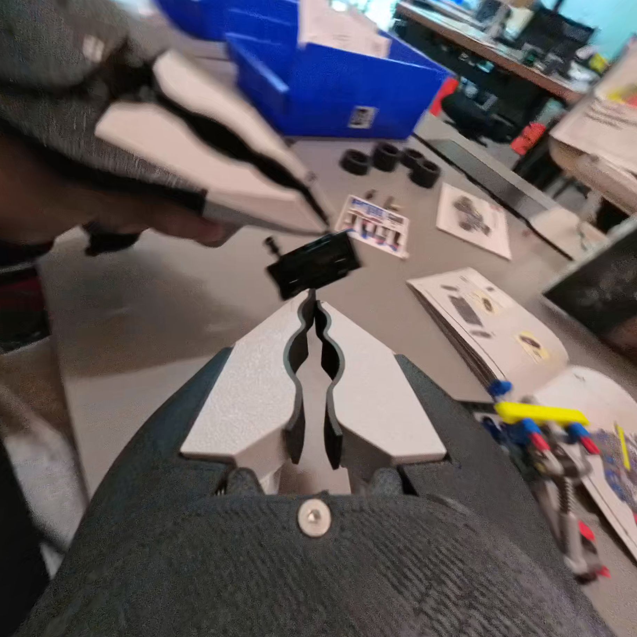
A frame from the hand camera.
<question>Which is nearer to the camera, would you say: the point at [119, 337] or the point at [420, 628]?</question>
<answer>the point at [420, 628]</answer>
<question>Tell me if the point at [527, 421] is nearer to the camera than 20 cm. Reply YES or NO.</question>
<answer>YES</answer>
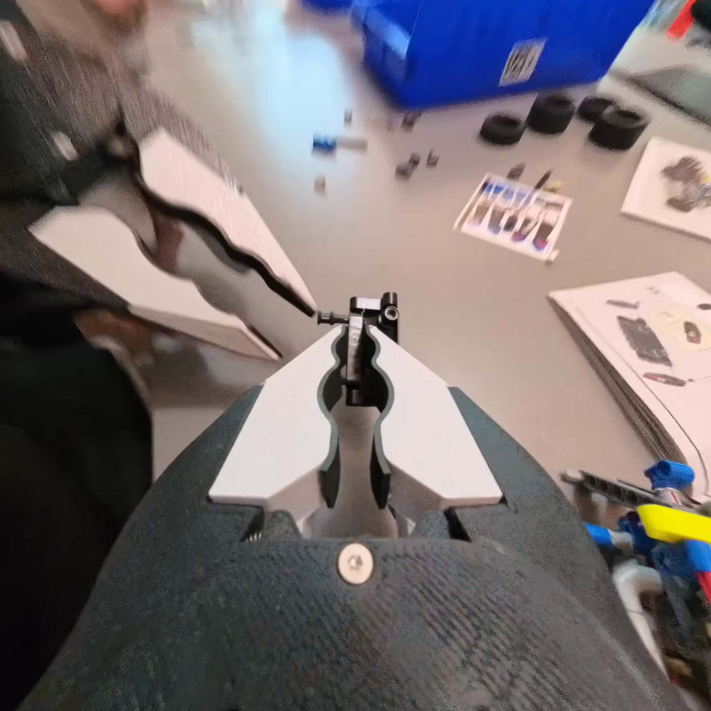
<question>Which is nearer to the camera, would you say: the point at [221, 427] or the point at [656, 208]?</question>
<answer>the point at [221, 427]</answer>
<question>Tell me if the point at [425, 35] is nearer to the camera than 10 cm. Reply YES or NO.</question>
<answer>NO</answer>
